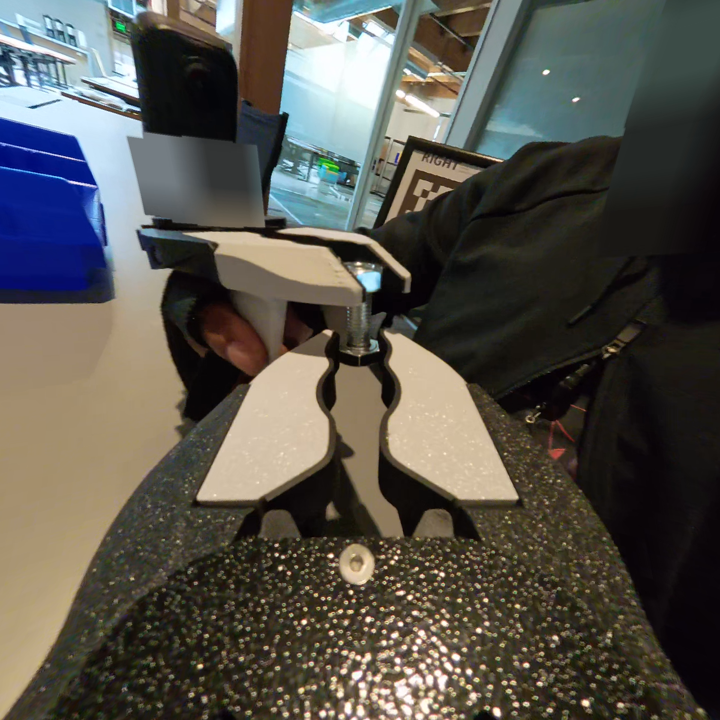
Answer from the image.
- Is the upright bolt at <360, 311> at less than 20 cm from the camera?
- yes
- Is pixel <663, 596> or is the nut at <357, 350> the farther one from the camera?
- Pixel <663, 596> is the farther one.
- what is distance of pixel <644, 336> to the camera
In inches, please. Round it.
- About 9 in.
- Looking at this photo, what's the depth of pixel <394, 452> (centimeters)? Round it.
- I'd estimate 7 cm.
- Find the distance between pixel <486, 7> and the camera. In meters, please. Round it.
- It's about 3.07 m away.
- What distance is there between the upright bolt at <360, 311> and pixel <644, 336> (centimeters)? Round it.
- Around 24 cm.
